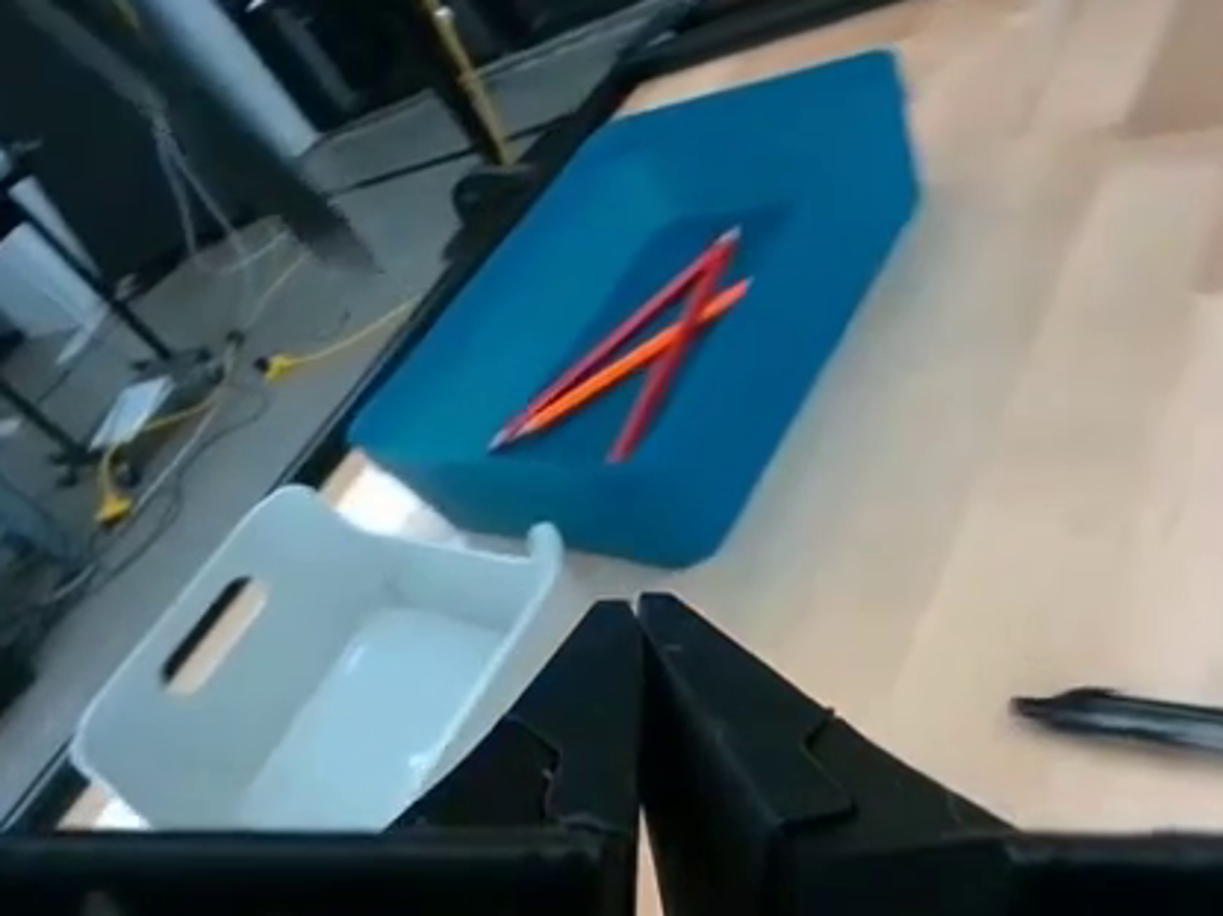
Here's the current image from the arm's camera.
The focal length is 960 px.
The black pen at x=1094, y=711 has a depth from the camera of 24.4 centimetres.
From the black pen at x=1094, y=711 to the blue bin at x=782, y=160 it is 33.8 centimetres.
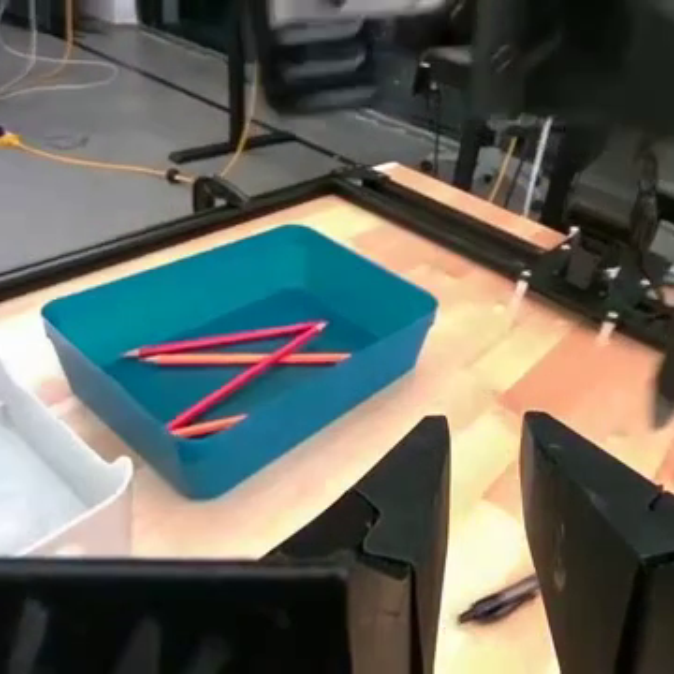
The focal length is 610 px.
The black pen at x=500, y=601 has a depth from the camera of 37.0 centimetres.
From the blue bin at x=279, y=279 to the black pen at x=500, y=601 it is 37.4 centimetres.
